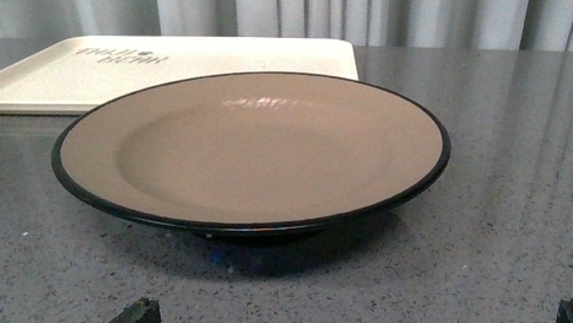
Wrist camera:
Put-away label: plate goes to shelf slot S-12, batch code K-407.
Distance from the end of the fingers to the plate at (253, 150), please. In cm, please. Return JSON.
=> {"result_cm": 23.6}
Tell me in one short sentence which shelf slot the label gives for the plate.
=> The label gives shelf slot S-12 for the plate.
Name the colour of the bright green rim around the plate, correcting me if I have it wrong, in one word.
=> Black
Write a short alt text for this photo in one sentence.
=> A tan plate with a black rim sits on a speckled grey countertop in front of a cream-coloured board.
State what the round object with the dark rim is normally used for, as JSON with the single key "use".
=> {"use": "serving or holding food"}
